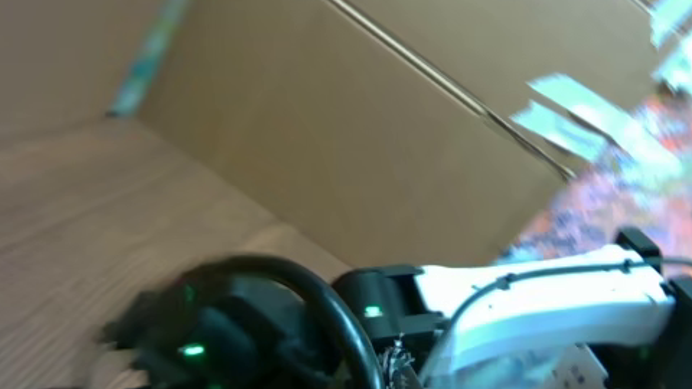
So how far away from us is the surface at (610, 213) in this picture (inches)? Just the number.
35.3
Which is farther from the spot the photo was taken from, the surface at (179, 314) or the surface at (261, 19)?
surface at (261, 19)
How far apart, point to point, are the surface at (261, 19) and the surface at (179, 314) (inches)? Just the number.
30.3
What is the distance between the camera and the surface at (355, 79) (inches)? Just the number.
36.2
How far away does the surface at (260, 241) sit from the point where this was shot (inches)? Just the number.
36.3
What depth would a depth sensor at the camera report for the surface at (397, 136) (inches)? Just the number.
36.8
